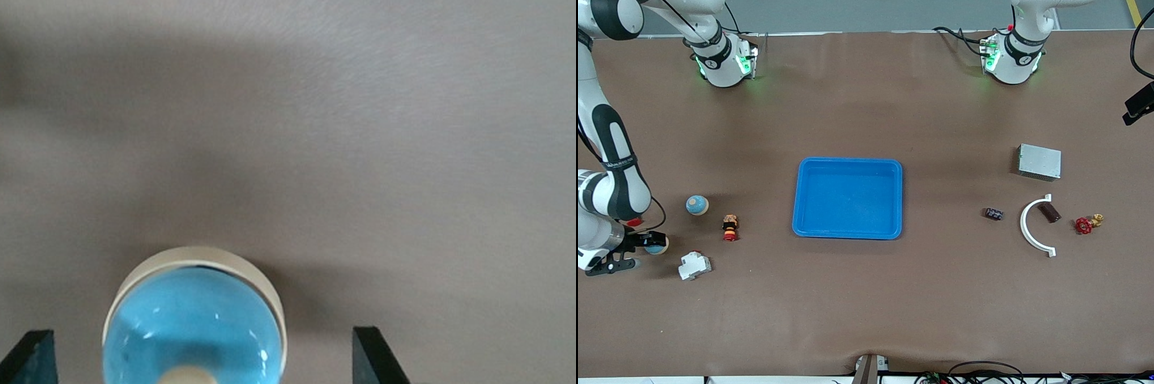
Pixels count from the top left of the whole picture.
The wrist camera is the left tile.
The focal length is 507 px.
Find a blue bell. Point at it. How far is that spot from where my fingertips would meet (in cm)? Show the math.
Where the fingertips would meet: at (203, 337), depth ≈ 16.4 cm
Blue bell: at (193, 346), depth ≈ 14.4 cm
Forward = object depth - fingertip depth = 14.4 - 16.4 = -2.0 cm
Right of the fingertips ≈ -0.1 cm
Down from the fingertips ≈ -0.5 cm
Straight-line distance = sqrt(forward^2 + right^2 + down^2) = sqrt((-2.0)^2 + (-0.1)^2 + (-0.5)^2) = 2.1 cm
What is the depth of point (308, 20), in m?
0.167
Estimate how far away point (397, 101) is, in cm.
17.2
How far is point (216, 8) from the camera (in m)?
0.167
